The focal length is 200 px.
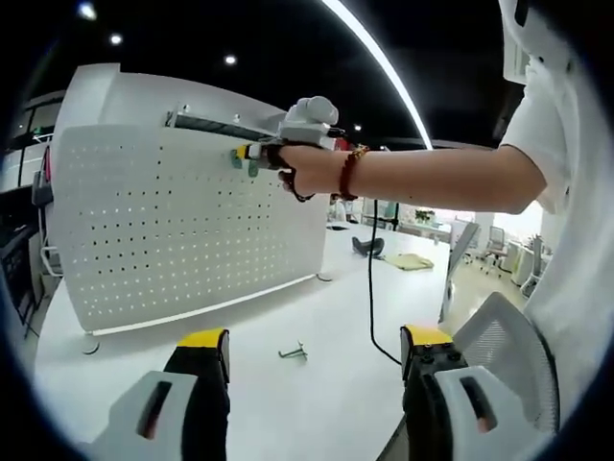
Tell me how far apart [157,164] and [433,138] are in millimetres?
5612

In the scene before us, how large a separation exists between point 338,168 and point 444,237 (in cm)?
365.0

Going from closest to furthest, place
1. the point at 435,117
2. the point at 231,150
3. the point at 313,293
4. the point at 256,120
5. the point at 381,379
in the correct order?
the point at 381,379
the point at 231,150
the point at 313,293
the point at 256,120
the point at 435,117

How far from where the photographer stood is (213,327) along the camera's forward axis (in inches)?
13.32

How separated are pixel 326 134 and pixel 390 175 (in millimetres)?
119

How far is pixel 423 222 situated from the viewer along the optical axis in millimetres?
3542

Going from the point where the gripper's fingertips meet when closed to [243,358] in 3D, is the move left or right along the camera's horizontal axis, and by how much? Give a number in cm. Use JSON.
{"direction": "left", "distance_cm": 11.1}

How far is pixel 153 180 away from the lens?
256mm

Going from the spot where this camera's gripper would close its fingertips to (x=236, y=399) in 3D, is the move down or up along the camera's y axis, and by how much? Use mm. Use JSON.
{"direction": "down", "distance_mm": 172}

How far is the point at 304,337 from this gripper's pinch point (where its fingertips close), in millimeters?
277

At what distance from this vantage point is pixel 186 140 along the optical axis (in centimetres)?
28.3

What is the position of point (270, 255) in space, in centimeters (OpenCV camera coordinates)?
(-10.6, 5.2, 50.3)

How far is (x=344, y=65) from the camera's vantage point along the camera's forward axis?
2121 millimetres

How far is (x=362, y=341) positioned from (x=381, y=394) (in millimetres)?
137

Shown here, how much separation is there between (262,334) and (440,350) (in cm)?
35.0

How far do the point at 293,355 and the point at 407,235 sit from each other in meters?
1.744

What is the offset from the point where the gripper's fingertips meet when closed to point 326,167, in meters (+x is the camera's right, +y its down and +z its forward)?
(0.020, -0.131, 0.108)

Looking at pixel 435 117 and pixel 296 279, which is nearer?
pixel 296 279

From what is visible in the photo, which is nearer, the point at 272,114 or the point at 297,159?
the point at 297,159

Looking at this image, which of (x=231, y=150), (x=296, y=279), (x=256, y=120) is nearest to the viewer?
(x=231, y=150)

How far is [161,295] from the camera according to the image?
299mm

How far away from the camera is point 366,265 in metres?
0.832

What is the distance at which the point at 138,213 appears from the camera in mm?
246

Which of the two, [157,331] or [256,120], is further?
[256,120]

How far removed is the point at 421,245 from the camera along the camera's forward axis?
137.4 cm

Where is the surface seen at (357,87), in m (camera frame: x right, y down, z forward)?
(0.770, -2.500, 2.725)

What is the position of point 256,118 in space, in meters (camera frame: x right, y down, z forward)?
(-0.913, -1.916, 2.861)
